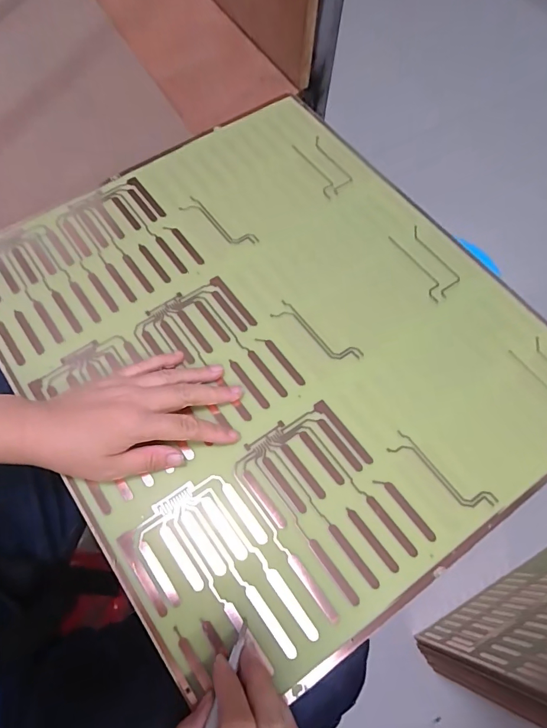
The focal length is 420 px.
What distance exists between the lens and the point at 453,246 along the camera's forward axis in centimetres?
46.8

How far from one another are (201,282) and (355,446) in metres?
0.21

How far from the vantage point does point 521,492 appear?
331 mm

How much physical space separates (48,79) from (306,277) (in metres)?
0.65

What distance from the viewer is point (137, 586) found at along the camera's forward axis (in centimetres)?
27.3

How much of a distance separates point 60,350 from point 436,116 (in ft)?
6.81

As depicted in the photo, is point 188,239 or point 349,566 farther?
point 188,239

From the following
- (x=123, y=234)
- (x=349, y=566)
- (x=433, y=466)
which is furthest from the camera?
(x=123, y=234)

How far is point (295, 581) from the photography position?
0.28m

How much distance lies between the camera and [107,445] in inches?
11.39

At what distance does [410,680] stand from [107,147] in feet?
3.31

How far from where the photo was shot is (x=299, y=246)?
435 mm

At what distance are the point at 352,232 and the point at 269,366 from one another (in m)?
0.18

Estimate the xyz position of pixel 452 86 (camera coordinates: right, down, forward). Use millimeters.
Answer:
(679, -1041, 1866)

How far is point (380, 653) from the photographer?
69.3 cm

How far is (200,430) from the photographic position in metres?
0.31

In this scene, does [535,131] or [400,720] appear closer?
[400,720]

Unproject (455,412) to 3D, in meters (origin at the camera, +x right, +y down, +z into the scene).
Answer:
(0.151, 0.047, 0.362)

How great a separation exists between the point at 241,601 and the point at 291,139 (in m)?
0.47

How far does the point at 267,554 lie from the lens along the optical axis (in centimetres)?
29.2

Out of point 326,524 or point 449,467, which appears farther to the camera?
point 449,467

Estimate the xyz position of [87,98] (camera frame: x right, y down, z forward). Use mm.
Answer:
(-306, -414, 718)

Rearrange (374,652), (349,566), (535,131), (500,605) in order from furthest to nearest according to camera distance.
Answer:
(535,131)
(374,652)
(500,605)
(349,566)
